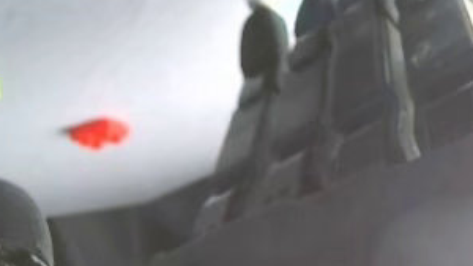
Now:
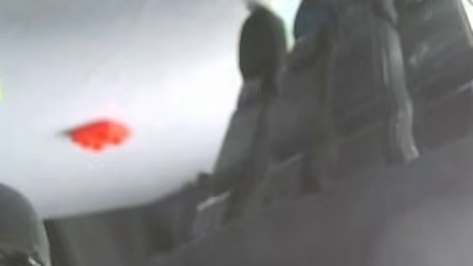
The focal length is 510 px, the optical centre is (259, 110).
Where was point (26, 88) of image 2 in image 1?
[25, 86]
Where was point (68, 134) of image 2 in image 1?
[68, 132]
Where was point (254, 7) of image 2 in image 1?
[256, 5]
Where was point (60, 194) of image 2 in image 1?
[59, 192]
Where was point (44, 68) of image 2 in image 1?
[45, 65]
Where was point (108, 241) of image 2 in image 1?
[105, 240]
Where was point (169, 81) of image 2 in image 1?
[169, 79]
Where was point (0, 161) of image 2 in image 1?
out of view
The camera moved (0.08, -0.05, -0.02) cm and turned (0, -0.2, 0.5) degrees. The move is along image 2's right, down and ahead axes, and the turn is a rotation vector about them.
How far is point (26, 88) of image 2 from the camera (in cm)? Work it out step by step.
Same point in image 1: (25, 86)
Lens distortion: small
With the camera's turn undone = (25, 86) rotated by (0, 0.2, -0.5) degrees = (27, 88)
Shift in x = 27 - 26 = 1 px, too small to triangulate
Depth by eye ~ 27.6 cm
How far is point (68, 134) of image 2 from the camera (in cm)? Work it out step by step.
Same point in image 1: (68, 132)
Lens distortion: small
With the camera's turn undone = (68, 132) rotated by (0, 0.2, -0.5) degrees = (70, 134)
Shift in x = 70 - 68 = 2 px, too small to triangulate
Depth by eye ~ 37.0 cm
